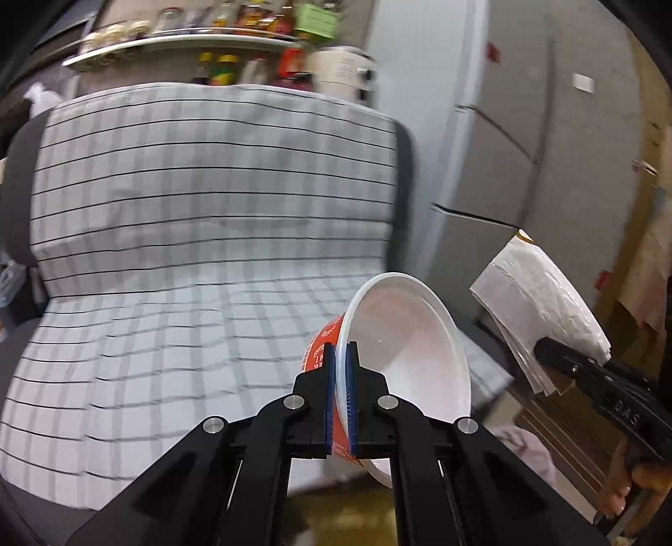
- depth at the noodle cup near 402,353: 193 mm
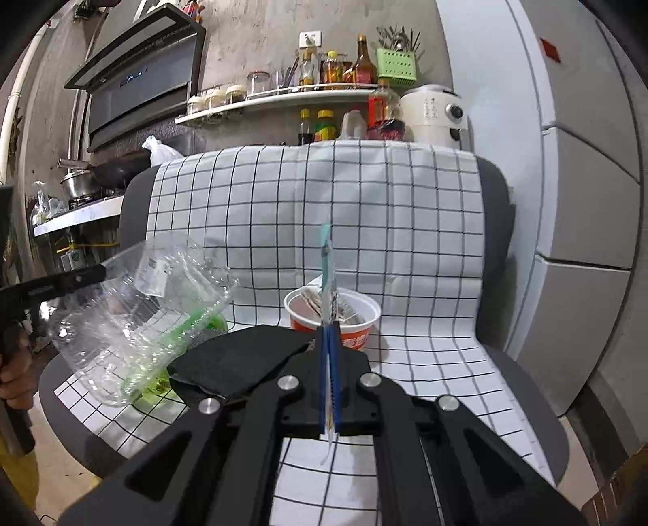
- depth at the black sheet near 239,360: 250 mm
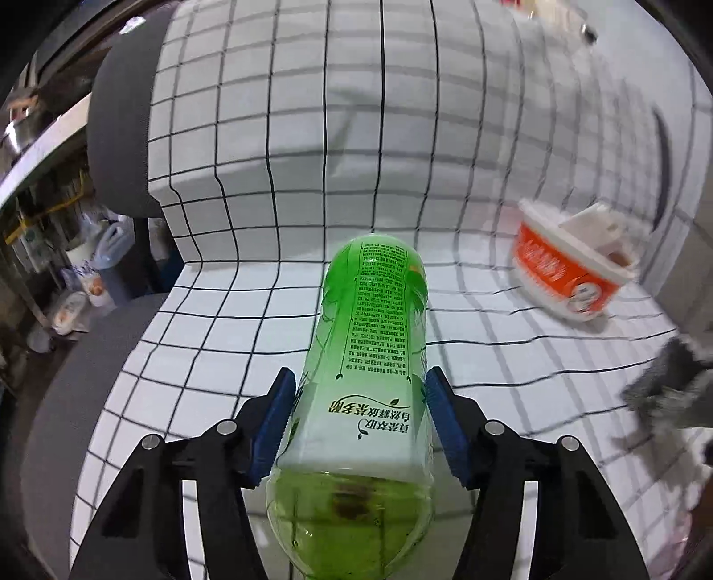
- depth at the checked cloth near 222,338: 206 mm
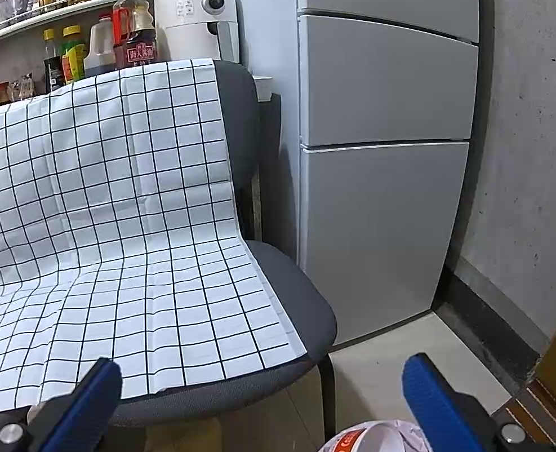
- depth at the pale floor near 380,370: 910 mm
